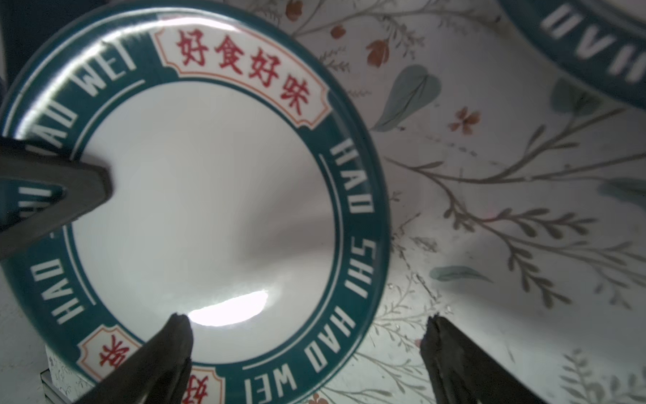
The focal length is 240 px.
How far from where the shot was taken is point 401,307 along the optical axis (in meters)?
0.13

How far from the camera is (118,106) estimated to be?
105mm

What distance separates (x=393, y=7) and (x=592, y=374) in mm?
162

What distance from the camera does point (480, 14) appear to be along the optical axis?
3.81 inches

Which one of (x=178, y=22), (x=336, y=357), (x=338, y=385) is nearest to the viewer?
(x=178, y=22)

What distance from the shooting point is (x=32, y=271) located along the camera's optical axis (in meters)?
0.11

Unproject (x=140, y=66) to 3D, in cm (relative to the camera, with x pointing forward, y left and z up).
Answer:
(9.8, 7.8, 5.4)

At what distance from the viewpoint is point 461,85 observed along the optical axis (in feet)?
0.34

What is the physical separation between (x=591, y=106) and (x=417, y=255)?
81 mm

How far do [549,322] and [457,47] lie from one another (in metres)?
0.11

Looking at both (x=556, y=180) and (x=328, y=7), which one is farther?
(x=328, y=7)

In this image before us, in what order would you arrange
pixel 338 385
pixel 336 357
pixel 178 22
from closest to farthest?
pixel 178 22
pixel 336 357
pixel 338 385

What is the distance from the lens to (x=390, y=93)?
11.5 centimetres

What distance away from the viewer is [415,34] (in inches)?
4.23

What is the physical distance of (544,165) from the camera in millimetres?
96

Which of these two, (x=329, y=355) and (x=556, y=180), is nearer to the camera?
(x=556, y=180)

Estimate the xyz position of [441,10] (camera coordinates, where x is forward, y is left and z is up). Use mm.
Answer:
(102, -50, 76)

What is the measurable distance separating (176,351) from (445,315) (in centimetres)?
11.5

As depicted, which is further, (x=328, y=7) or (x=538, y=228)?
(x=328, y=7)

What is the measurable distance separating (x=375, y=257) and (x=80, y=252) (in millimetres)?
150

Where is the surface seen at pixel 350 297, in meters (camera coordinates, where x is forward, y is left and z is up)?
(0.113, -0.012, -0.041)

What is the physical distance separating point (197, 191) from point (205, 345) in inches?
3.07

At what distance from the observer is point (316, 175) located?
0.11 metres
